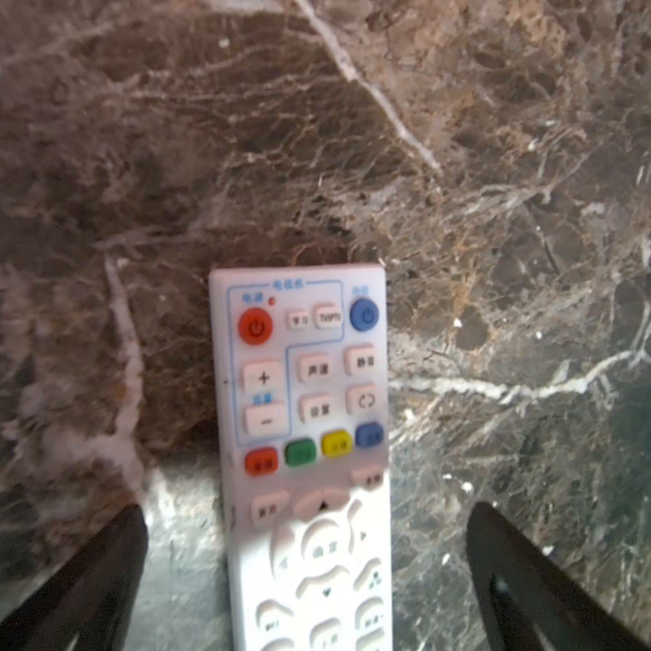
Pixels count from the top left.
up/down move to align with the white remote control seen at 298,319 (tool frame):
4 cm up
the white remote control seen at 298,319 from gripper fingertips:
5 cm
